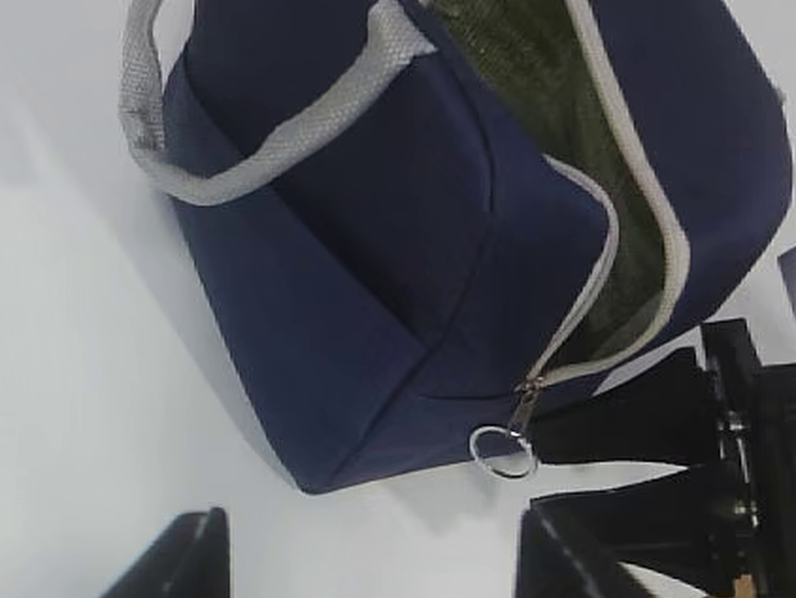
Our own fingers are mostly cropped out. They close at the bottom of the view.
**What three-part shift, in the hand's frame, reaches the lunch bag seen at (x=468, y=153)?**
Right: 2.8 centimeters, up: 2.5 centimeters and forward: 16.3 centimeters

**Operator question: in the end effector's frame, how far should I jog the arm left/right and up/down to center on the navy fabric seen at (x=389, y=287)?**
Right: 0.7 centimeters and down: 2.7 centimeters

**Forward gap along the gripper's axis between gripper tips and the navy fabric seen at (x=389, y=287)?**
20.1 centimeters

